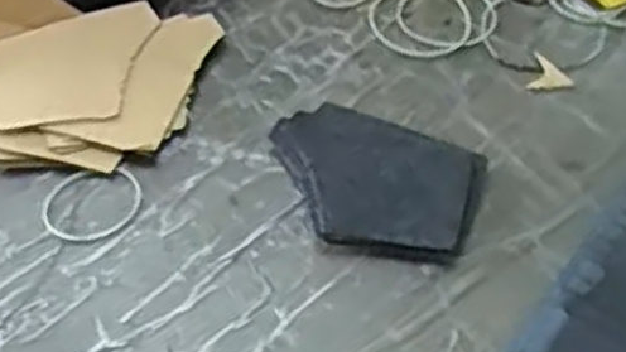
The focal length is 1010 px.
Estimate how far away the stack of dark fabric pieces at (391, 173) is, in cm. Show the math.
Edge pixels: (270, 140), (476, 209)
Actual span ≈ 10.5 cm
Apparent span = √((476 − 270)² + (209 − 140)²) = 217 px
Depth = focal length × actual span / apparent span = 1010 × 10.5 / 217 = 48.9 cm
